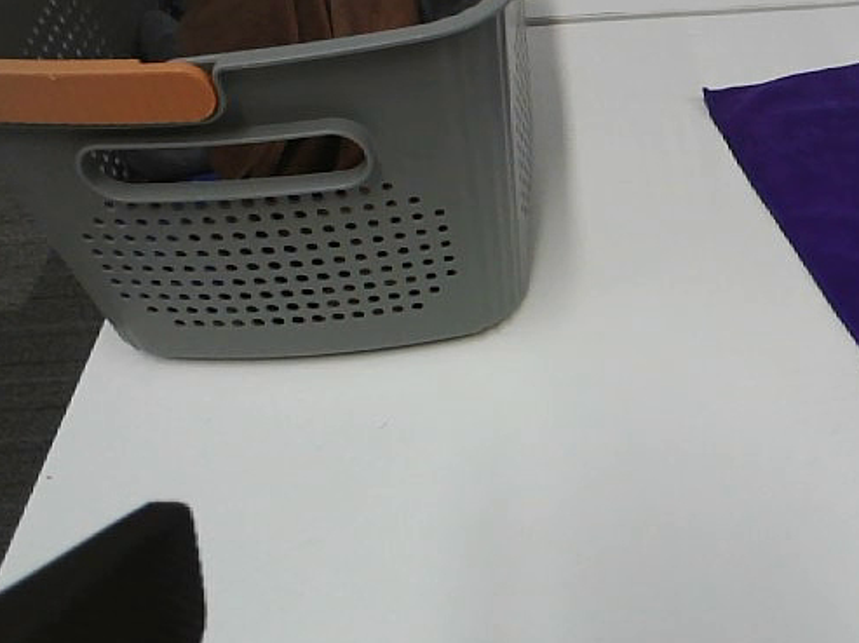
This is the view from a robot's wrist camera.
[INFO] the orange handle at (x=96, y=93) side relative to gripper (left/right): left
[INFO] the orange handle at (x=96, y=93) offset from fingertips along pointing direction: 22 centimetres
